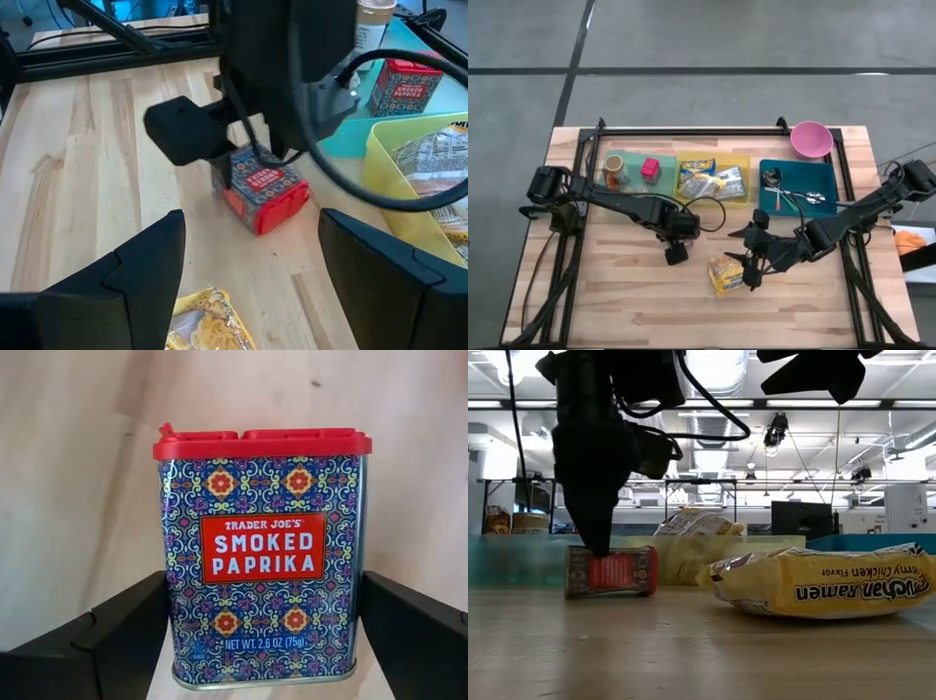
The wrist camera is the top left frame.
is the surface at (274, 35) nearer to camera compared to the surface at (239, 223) Yes
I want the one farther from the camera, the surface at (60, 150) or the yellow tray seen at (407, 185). The surface at (60, 150)
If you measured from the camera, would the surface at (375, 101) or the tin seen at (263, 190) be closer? The tin seen at (263, 190)
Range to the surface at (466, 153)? 26.5 cm
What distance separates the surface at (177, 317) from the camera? 23.9 cm
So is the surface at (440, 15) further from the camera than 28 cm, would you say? Yes
